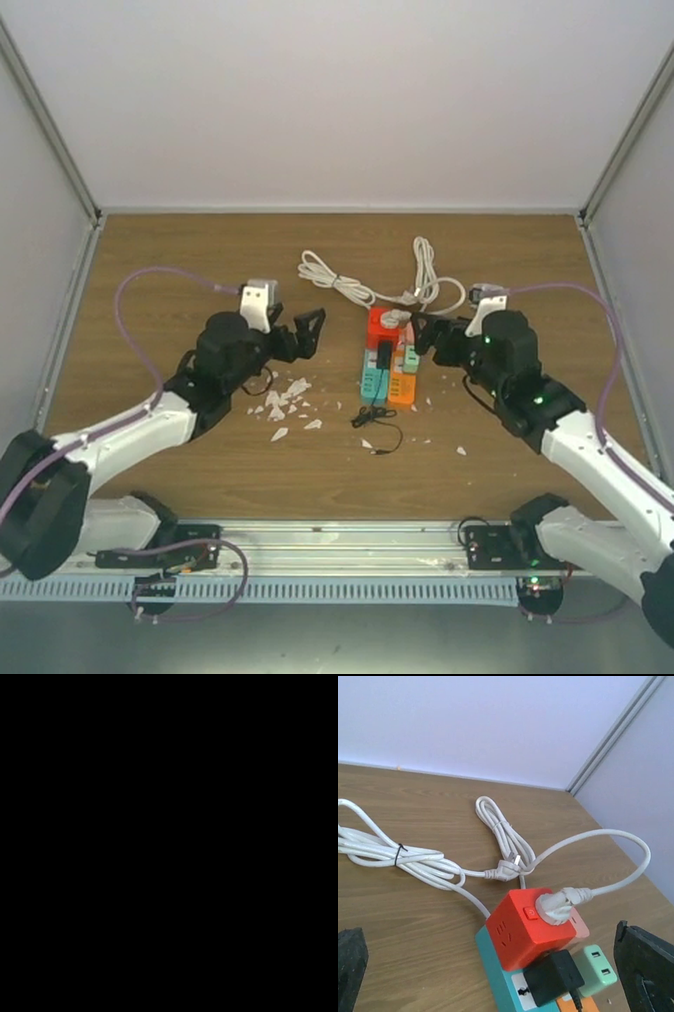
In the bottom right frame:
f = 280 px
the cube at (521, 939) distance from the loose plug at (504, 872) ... 15.1 centimeters
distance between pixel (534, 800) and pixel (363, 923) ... 48.2 centimeters
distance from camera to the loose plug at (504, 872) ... 39.5 centimeters
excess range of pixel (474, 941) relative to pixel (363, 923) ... 4.9 centimeters
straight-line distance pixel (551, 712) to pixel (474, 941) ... 50.3 centimeters
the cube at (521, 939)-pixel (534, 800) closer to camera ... the cube at (521, 939)
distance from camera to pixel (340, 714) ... 39.5 centimeters
